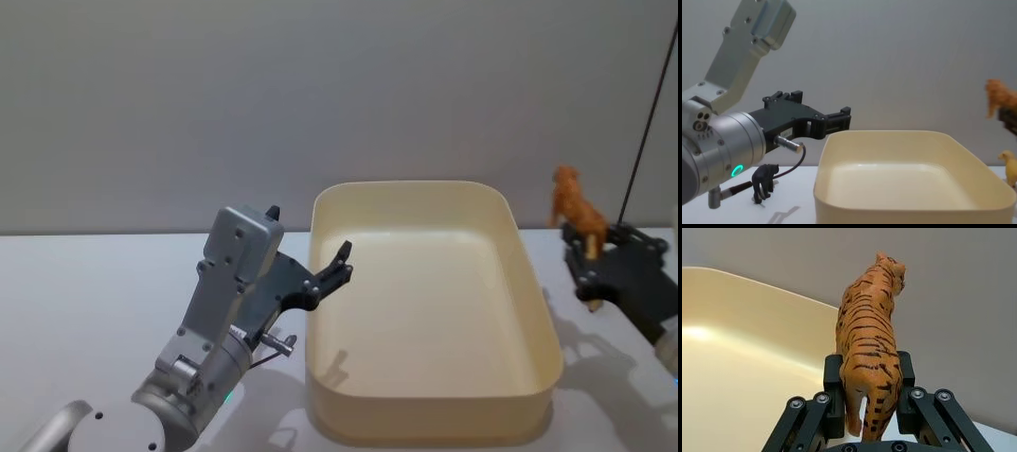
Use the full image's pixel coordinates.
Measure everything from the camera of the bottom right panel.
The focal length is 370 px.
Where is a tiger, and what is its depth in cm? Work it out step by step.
Pixel: (871, 334)
Opposite edges: (836, 346), (896, 348)
Size in pixels = sqrt((896 - 836)^2 + (348 - 346)^2) = 60 px
Physical size ≈ 2.8 cm
Depth = focal length * physical size / size in pixels = 370 * 2.8 / 60 = 17.3 cm
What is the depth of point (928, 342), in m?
0.385
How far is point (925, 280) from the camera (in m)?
0.361
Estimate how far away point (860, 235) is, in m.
0.367
